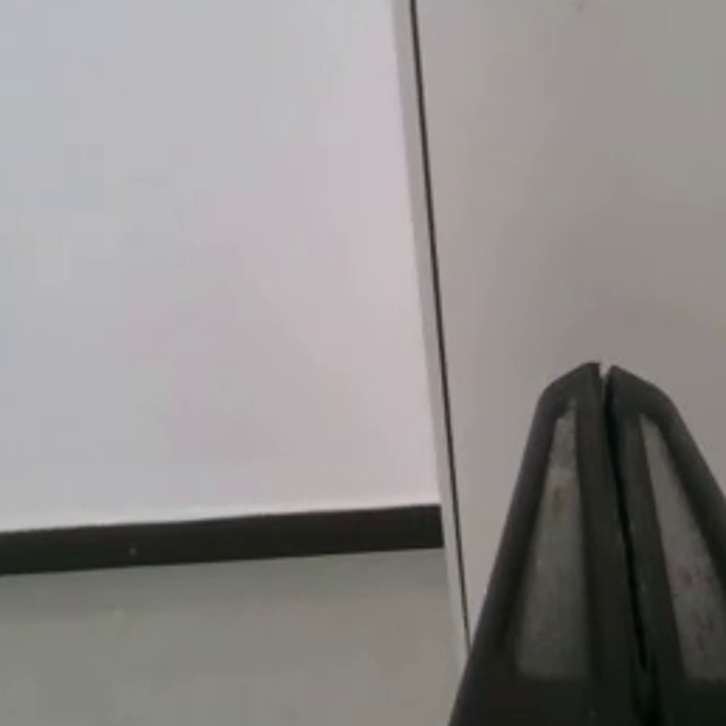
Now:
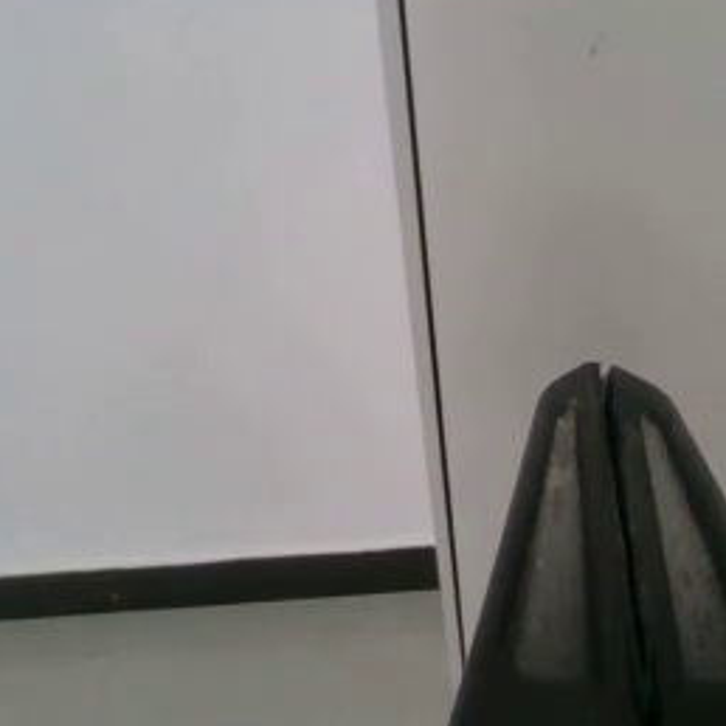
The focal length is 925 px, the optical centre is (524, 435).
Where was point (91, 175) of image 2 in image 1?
[120, 141]
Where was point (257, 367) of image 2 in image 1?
[272, 326]
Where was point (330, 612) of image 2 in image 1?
[338, 567]
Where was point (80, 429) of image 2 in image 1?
[104, 385]
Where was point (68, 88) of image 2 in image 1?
[101, 58]
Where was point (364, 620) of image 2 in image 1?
[370, 575]
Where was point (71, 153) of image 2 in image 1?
[103, 119]
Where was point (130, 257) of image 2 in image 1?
[155, 219]
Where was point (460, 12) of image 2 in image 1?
out of view
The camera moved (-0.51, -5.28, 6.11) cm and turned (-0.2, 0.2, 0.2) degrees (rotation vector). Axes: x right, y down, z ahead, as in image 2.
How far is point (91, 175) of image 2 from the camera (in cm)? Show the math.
In image 1: (120, 141)
Lens distortion: small
Without the rotation = (120, 141) rotated by (0.2, -0.2, -0.2) degrees = (115, 138)
Parallax in y = 138 − 175 = -37 px
Pixels from centre = 138 − 435 = -297 px
Depth = (focal length × move down − pixels from centre × move ahead) / parallax = (925 × (-5.28) − (-297) × 6.11) / (-37) = (-4884 − (-1814.67)) / (-37) = -3069.33 / (-37) = 83.0 cm
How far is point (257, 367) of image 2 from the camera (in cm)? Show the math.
In image 1: (272, 326)
Lens distortion: small
Without the rotation = (272, 326) rotated by (0.2, -0.2, -0.2) degrees = (268, 324)
Parallax in y = 324 − 367 = -43 px
Pixels from centre = 324 − 435 = -111 px
Depth = (focal length × move down − pixels from centre × move ahead) / parallax = (925 × (-5.28) − (-111) × 6.11) / (-43) = (-4884 − (-678.21)) / (-43) = -4205.79 / (-43) = 97.8 cm
